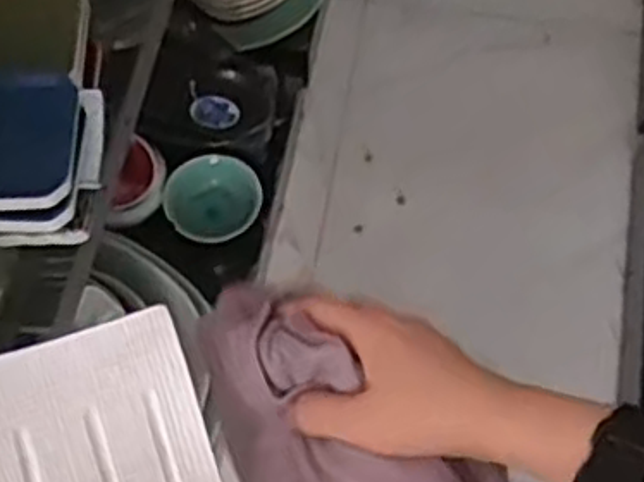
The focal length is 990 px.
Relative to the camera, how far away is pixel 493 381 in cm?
44.6

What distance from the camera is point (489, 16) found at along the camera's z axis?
199.8 centimetres

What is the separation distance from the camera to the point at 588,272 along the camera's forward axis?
162.3 cm

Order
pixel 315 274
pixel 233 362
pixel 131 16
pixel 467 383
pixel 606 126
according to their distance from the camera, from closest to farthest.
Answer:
pixel 467 383 < pixel 233 362 < pixel 131 16 < pixel 315 274 < pixel 606 126

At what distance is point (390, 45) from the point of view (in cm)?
189.9

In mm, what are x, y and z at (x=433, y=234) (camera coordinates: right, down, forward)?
(180, -8, 1655)

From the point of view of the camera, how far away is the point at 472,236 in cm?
165.5

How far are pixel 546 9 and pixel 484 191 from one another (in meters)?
0.48

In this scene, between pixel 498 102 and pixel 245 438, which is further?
pixel 498 102

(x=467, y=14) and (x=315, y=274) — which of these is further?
(x=467, y=14)

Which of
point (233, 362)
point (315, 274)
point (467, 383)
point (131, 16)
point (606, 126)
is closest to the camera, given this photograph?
point (467, 383)

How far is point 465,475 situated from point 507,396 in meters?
0.06

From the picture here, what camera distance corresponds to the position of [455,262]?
1.64m

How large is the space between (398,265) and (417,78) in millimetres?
401

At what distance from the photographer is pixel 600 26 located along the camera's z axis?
6.278 feet

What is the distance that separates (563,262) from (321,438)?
123.2 centimetres

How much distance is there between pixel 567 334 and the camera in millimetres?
1598

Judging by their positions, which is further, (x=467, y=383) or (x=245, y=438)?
(x=245, y=438)

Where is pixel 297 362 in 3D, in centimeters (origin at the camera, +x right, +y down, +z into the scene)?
(-1.2, 5.8, 46.9)

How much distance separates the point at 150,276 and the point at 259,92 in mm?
348

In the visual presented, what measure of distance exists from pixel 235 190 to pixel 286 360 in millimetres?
1011

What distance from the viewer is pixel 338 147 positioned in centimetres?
174.1

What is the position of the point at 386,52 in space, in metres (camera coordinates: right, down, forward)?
(0.116, -0.347, 1.883)
